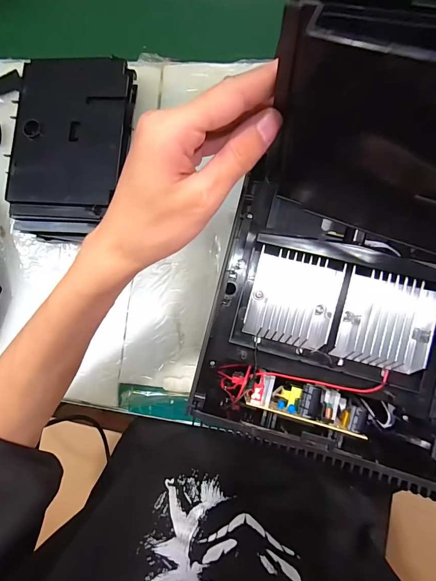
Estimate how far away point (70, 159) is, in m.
0.367
